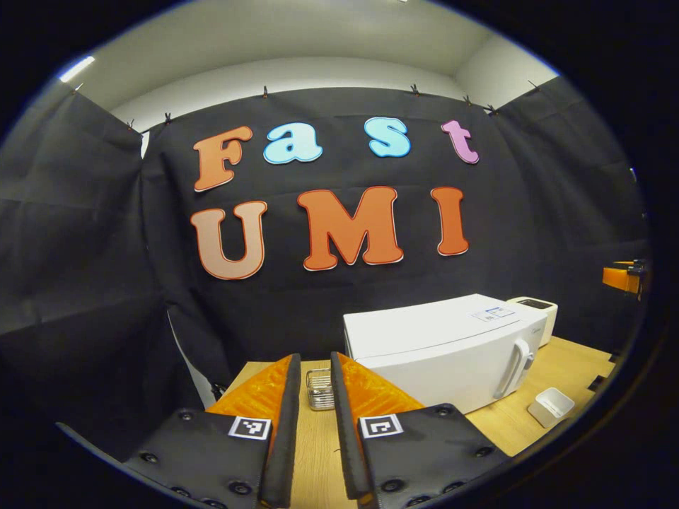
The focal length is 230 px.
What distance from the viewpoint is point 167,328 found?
28.57 inches

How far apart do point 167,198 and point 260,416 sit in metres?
1.095

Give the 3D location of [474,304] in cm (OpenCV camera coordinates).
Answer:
(37.2, 14.8, 52.7)

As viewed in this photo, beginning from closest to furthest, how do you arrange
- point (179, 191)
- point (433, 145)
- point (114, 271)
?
point (114, 271) → point (179, 191) → point (433, 145)

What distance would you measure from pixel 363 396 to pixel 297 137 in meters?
0.987

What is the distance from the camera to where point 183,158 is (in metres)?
0.768

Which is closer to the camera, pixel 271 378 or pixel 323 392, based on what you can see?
pixel 271 378

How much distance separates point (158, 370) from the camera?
568 millimetres

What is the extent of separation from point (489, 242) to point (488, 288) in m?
0.242

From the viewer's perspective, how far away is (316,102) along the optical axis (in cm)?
83.5

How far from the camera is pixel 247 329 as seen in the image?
0.801 meters

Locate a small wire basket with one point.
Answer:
(320,389)

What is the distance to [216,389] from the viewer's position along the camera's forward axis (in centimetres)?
84.9

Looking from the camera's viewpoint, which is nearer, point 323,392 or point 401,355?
point 401,355

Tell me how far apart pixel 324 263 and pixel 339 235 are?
0.406 feet

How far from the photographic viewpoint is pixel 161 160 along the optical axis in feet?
2.511

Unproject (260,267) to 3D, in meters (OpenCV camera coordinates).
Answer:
(-0.287, 0.054, 0.789)

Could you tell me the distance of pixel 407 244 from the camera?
84.1 centimetres
